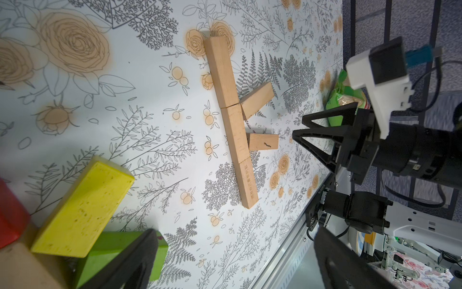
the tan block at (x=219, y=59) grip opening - 27 millimetres
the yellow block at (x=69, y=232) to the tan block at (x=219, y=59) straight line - 192 millimetres
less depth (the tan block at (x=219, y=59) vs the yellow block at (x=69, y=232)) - The yellow block
